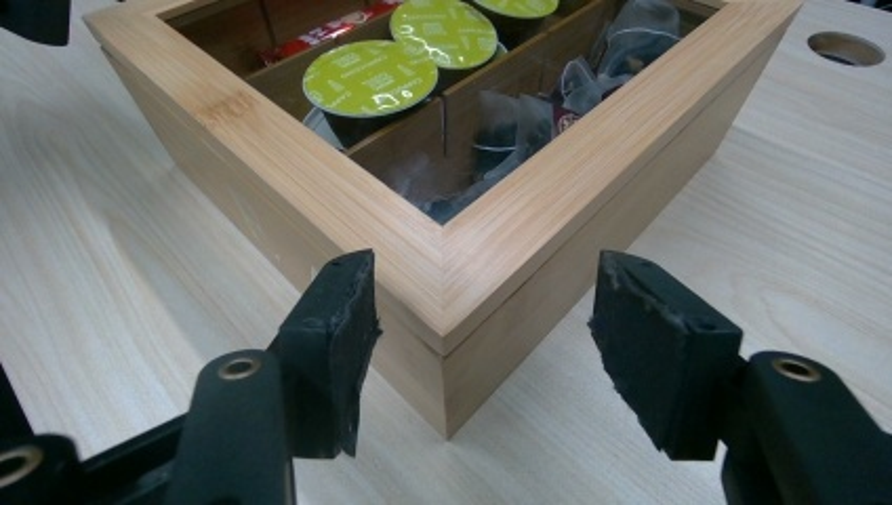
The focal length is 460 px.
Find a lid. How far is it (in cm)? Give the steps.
Pixel: (369, 78)
Opposite edges: (303, 78), (436, 78)
Size in pixels = 436 - 303 = 133 px
Real size ~ 5.2 cm
Distance from the camera = focal length * real size / size in pixels = 460 * 5.2 / 133 = 18.0 cm
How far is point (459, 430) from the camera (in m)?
0.177
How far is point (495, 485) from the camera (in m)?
0.165
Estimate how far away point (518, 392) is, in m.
0.186
